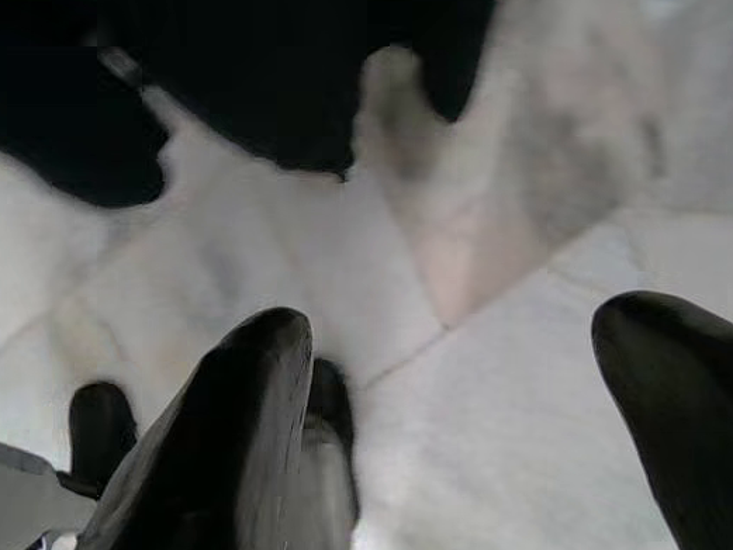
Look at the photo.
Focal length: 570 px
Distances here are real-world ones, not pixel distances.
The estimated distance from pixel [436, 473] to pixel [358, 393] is 124 millimeters.
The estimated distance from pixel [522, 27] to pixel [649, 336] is 608 millimeters.
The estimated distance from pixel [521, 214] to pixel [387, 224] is 145 millimeters.
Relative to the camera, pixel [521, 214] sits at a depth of 614 millimeters.
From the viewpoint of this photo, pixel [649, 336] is 82 millimeters away.
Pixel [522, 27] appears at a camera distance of 609 millimeters.
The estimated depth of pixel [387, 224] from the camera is 619 millimeters.
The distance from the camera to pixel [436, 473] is 620 millimeters.
